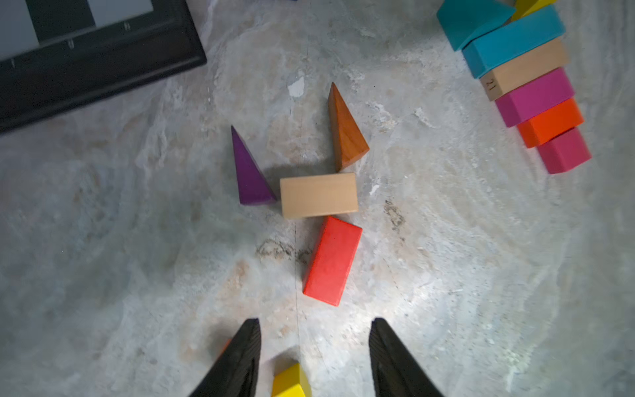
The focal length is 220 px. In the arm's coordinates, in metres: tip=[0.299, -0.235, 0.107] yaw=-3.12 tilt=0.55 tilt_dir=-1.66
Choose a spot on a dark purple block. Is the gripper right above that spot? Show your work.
Dark purple block: at (254, 191)
Where the gripper would land: (307, 279)
Error right in the image ≈ -0.040 m
Error up in the image ≈ 0.065 m
Image right, in the arm's axes = (cos(yaw), sin(yaw)) = (cos(-3.12), sin(-3.12)) = (-1.000, -0.022)
Image up, in the arm's axes = (-sin(yaw), cos(yaw)) = (0.022, -1.000)
Move = error right × image right + error up × image up = -0.040 × (-1.000, -0.022) + 0.065 × (0.022, -1.000) = (0.041, -0.064) m
Target = tip + move = (0.299, -0.235) + (0.041, -0.064) = (0.340, -0.299) m
Length of the move = √(0.041² + (-0.064)²) = 0.076 m
Lined up (within 0.02 m)? 0.076 ≥ 0.02, so no
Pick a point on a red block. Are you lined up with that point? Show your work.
Red block: at (340, 236)
Where the gripper would land: (307, 279)
Error right in the image ≈ 0.026 m
Error up in the image ≈ 0.031 m
Image right, in the arm's axes = (cos(yaw), sin(yaw)) = (cos(-3.12), sin(-3.12)) = (-1.000, -0.022)
Image up, in the arm's axes = (-sin(yaw), cos(yaw)) = (0.022, -1.000)
Move = error right × image right + error up × image up = 0.026 × (-1.000, -0.022) + 0.031 × (0.022, -1.000) = (-0.025, -0.032) m
Target = tip + move = (0.299, -0.235) + (-0.025, -0.032) = (0.274, -0.267) m
Length of the move = √((-0.025)² + (-0.032)²) = 0.041 m
Lined up (within 0.02 m)? 0.041 ≥ 0.02, so no
